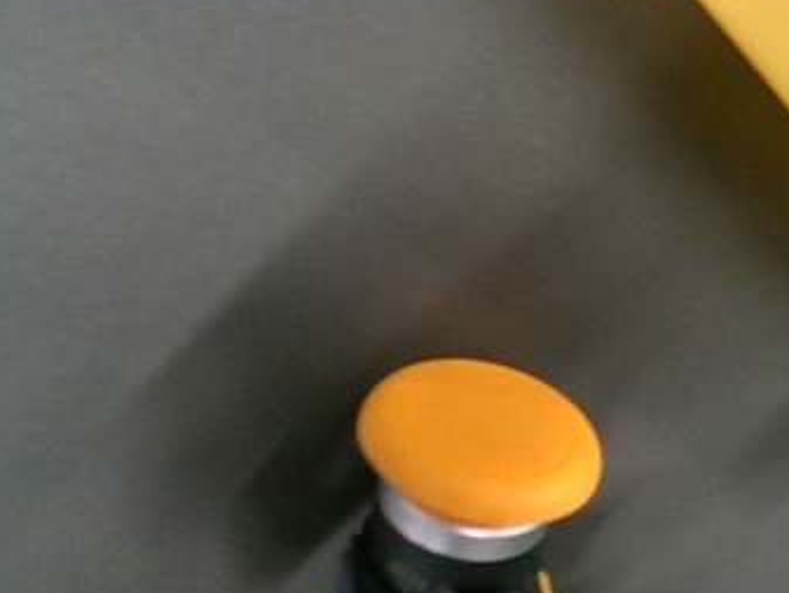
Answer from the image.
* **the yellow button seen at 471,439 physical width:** 1.5 in
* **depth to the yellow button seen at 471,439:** 5.5 in
